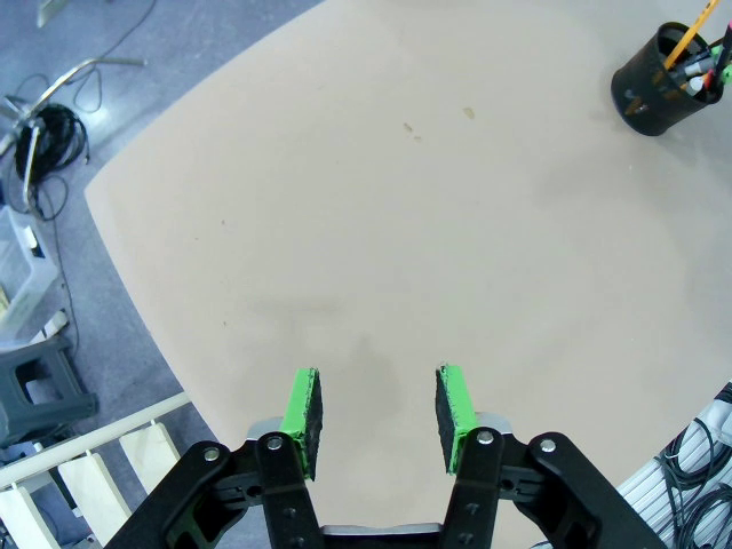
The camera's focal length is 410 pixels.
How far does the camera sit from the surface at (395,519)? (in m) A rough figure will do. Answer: About 0.36 m.
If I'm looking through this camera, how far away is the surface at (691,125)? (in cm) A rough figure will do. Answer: About 33 cm.
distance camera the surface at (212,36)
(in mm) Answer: About 1259 mm.
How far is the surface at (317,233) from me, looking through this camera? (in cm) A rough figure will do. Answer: About 36 cm.
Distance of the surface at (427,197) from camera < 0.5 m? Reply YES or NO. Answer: YES.
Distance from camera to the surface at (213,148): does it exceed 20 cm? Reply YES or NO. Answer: YES.
